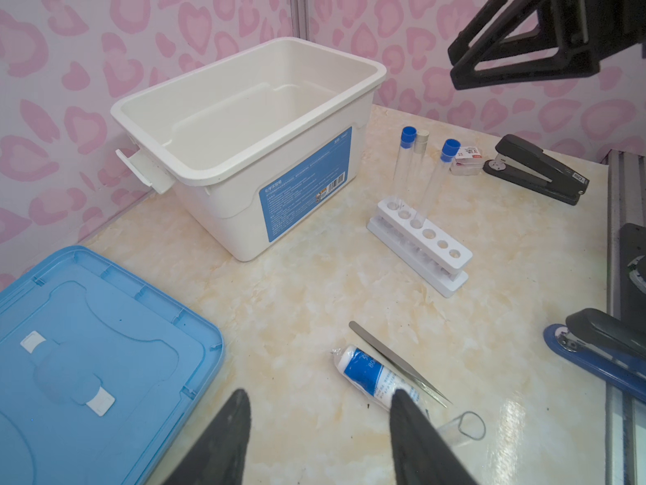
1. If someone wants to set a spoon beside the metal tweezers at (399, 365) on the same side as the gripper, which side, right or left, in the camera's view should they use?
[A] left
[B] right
[A] left
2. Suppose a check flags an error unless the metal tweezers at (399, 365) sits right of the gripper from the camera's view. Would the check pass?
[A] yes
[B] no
[A] yes
